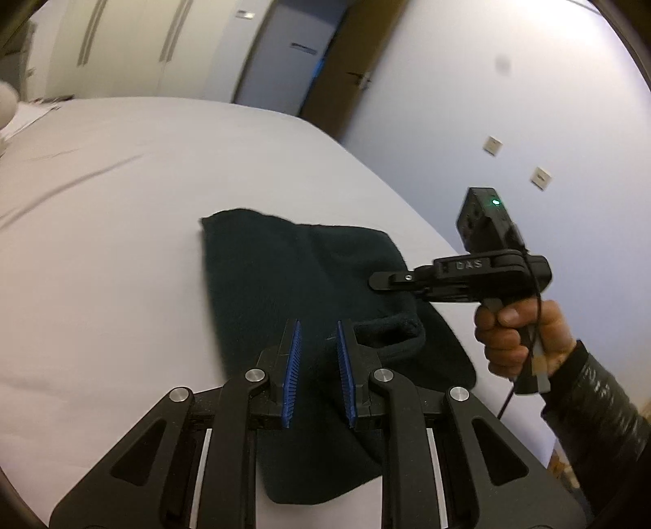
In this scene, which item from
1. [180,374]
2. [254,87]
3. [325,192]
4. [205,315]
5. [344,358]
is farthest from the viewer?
[254,87]

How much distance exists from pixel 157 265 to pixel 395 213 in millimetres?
672

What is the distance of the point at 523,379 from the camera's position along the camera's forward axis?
0.598 feet

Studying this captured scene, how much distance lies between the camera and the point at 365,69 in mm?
1964

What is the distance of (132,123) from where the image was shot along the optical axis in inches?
23.93

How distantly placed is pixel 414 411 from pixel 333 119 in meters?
2.982

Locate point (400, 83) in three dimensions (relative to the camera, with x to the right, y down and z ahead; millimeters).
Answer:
(730, -1680, 1751)

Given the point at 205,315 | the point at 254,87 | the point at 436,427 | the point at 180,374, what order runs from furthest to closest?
the point at 254,87 → the point at 205,315 → the point at 180,374 → the point at 436,427

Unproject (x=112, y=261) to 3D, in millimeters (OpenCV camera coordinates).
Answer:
(-285, -9, 261)

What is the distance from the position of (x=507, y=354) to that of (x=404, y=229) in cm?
52.6

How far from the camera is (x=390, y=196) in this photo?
0.859 m

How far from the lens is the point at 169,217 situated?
1.210ft

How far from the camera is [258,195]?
52.0 cm

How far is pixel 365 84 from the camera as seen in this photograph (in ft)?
6.788

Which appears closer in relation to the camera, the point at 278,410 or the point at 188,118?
the point at 278,410

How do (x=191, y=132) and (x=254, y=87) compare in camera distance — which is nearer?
(x=191, y=132)

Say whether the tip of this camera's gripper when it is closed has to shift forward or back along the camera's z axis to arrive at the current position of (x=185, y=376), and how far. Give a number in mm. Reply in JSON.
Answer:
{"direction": "forward", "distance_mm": 81}

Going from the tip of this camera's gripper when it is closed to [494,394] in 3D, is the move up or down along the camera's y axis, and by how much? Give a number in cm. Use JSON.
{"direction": "down", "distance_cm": 20.1}

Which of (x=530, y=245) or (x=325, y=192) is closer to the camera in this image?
(x=325, y=192)

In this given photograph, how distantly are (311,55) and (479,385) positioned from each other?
3.574 metres

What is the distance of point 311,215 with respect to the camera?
53.5cm

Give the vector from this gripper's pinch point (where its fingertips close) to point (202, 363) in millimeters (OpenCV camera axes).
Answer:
(-123, 65, 98)

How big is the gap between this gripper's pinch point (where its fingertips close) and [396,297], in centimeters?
16.5

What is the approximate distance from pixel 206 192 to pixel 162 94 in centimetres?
198.6

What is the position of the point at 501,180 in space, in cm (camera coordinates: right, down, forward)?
(117.9, -56.5, 125.0)

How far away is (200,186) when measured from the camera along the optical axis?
465mm

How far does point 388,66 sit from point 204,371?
271.4 cm
